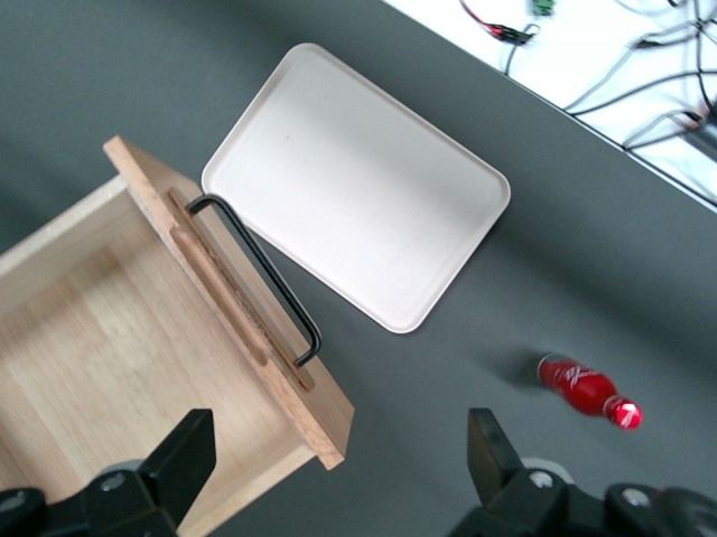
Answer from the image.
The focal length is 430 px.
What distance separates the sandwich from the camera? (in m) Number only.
can't see any sandwich
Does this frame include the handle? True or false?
true
